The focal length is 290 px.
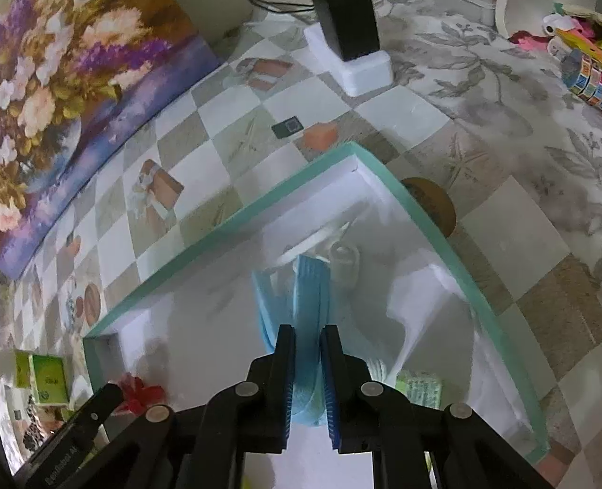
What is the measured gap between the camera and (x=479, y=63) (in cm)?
21.2

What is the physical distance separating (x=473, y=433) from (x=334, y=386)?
0.146 feet

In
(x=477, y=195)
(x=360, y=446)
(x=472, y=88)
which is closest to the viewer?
(x=360, y=446)

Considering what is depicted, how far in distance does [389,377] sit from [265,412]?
10.6 cm

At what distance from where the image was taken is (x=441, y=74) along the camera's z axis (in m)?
0.220

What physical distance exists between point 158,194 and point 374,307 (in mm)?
235

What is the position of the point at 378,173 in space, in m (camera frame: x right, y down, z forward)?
(0.049, -0.045, 0.174)

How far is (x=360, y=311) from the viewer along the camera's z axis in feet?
0.563

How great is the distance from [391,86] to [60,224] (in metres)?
0.506

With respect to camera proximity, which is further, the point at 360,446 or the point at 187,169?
the point at 187,169

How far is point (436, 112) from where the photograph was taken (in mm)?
206

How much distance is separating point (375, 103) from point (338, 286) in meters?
0.165

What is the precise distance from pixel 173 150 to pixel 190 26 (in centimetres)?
17.8

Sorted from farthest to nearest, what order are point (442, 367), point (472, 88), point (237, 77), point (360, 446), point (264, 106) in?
point (237, 77) > point (264, 106) > point (472, 88) > point (442, 367) > point (360, 446)

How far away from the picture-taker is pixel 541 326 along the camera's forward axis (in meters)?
0.132

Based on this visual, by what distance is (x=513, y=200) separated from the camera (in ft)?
0.520

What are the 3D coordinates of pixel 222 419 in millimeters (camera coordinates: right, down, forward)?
(-21, 46, 64)

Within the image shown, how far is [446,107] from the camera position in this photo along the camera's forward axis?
205 mm

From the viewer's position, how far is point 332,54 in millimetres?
228

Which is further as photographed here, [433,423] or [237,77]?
[237,77]

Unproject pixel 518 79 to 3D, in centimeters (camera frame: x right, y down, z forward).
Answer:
(21.5, -16.8, 19.2)

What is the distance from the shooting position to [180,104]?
324 mm

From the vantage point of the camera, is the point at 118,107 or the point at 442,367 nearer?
the point at 442,367
